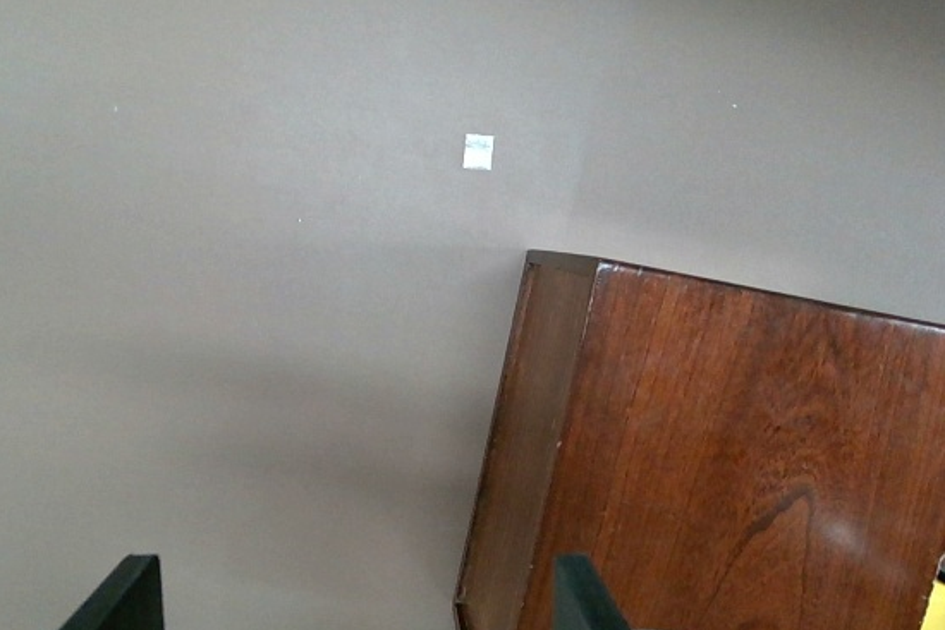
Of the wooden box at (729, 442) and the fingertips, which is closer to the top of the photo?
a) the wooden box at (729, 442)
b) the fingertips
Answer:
a)
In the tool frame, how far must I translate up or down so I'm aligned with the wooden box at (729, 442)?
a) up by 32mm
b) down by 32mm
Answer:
b)
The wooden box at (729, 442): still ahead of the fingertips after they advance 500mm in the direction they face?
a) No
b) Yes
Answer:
a)
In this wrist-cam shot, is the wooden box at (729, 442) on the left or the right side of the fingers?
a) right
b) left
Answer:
a)
